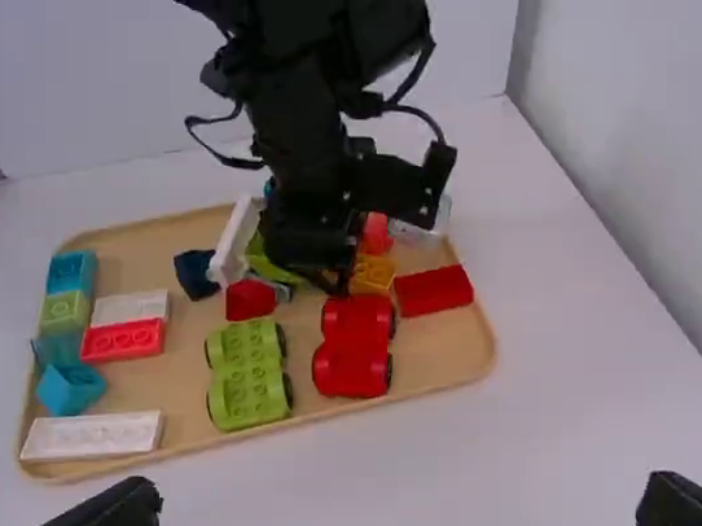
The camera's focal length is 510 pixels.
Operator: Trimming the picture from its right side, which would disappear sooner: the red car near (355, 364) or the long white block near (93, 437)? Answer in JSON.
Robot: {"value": "the red car"}
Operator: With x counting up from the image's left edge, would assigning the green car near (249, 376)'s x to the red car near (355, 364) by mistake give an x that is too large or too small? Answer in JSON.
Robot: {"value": "too small"}
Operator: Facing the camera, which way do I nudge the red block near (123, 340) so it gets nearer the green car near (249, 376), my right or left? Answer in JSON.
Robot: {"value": "left"}
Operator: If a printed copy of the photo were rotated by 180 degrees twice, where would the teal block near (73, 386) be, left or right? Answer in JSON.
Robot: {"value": "left"}
